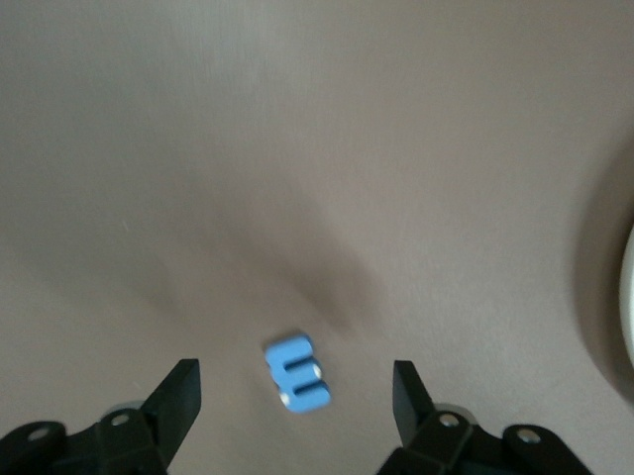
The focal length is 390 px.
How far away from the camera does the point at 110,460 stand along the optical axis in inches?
3.34

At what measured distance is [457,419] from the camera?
0.352 feet

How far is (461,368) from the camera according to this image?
202 millimetres

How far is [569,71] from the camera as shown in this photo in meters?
0.187

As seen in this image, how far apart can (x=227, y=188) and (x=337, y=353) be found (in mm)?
102

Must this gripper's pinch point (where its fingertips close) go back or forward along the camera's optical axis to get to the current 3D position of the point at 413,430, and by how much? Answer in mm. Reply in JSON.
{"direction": "back", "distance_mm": 46}

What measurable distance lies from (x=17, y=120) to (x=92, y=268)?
0.081 metres

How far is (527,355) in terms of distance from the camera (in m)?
0.201

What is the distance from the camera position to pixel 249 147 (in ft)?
0.622

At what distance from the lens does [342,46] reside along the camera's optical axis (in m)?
0.185

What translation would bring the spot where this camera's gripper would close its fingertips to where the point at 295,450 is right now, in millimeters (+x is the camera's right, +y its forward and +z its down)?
(-3, 42, 51)

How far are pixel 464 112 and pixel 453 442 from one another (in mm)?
151

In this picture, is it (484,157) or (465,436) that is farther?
(484,157)

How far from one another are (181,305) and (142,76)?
0.378 ft

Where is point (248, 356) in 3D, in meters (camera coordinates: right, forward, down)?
(-0.038, 0.201, 0.060)

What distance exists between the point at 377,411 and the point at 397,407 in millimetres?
67

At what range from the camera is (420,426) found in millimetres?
112

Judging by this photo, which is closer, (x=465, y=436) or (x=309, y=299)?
(x=465, y=436)

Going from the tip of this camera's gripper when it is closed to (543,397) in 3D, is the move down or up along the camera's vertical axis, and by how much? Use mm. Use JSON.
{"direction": "down", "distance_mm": 21}

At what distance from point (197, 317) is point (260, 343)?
0.115 ft

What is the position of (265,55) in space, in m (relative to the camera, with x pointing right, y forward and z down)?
(-0.026, 0.185, -0.090)

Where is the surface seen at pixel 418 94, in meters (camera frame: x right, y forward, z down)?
(0.048, 0.187, -0.072)

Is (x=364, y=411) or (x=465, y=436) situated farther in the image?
(x=364, y=411)

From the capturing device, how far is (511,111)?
0.188 metres

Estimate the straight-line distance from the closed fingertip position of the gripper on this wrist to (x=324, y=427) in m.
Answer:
0.057
